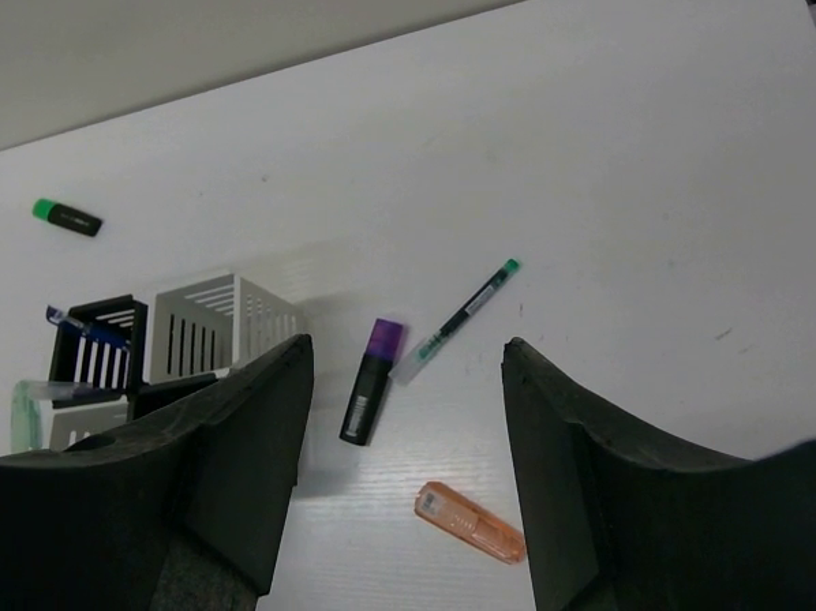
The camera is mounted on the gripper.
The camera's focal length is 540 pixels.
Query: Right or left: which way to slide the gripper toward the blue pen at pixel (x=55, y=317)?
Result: left
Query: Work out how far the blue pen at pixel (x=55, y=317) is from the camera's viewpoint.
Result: 17.3 inches
